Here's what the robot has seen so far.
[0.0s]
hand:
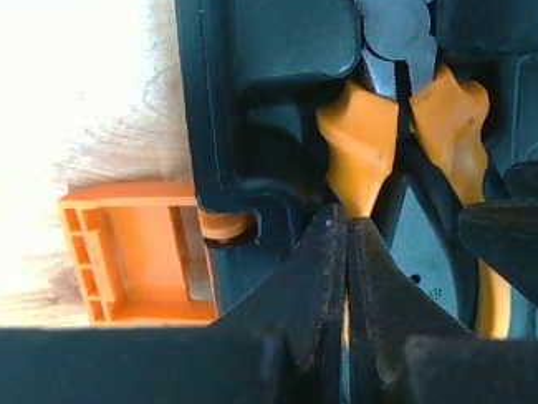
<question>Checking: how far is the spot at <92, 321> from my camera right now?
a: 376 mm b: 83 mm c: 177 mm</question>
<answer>c</answer>
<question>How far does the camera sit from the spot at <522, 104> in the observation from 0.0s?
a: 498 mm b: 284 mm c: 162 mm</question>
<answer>c</answer>
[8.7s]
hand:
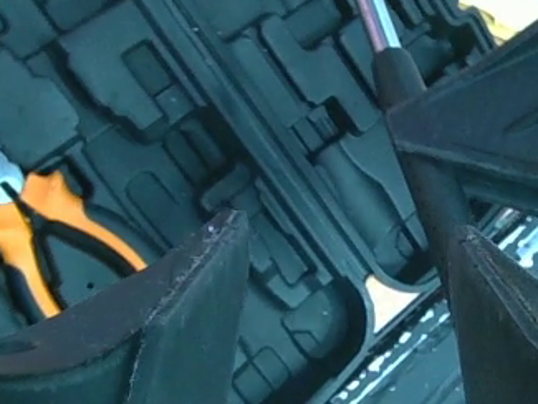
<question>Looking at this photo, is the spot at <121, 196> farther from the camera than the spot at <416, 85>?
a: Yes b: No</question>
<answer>a</answer>
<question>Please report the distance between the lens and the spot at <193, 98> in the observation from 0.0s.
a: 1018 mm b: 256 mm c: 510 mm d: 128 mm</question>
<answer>d</answer>
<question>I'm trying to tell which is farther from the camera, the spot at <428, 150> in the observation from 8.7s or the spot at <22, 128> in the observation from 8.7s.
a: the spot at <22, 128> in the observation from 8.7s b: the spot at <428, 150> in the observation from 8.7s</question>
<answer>a</answer>
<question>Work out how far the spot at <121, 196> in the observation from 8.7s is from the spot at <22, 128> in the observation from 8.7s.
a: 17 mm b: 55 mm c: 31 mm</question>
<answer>b</answer>
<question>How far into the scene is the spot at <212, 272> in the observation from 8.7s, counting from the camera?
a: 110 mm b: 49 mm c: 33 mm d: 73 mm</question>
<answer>a</answer>
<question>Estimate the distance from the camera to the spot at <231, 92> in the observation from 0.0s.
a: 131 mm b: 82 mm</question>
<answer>a</answer>
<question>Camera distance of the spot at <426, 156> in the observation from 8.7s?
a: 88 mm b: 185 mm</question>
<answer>b</answer>
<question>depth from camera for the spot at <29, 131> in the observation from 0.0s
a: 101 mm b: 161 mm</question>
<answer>b</answer>
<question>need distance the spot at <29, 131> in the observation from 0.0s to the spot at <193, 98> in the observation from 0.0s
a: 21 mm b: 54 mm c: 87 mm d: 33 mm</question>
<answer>b</answer>
